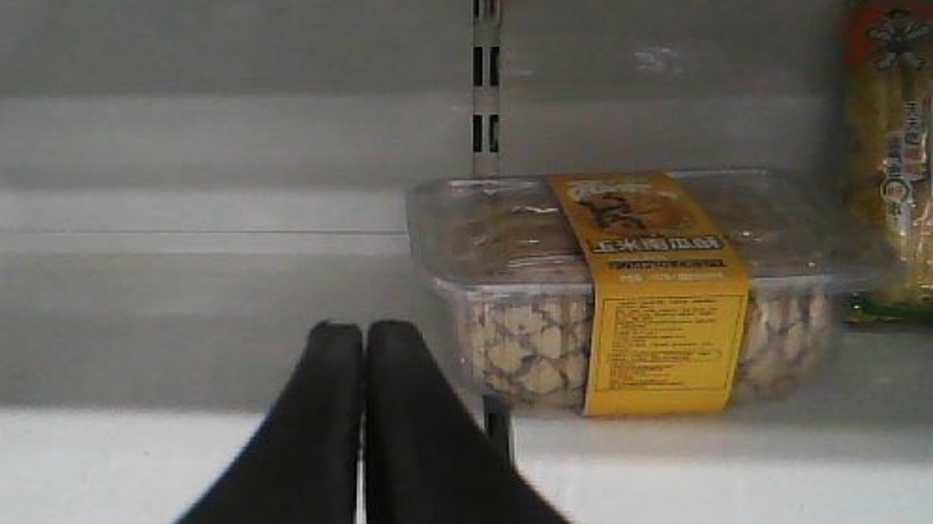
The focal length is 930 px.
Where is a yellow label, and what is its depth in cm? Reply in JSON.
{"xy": [672, 282], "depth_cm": 44.7}
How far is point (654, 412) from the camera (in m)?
0.487
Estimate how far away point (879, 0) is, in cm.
57.0
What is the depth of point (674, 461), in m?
0.459
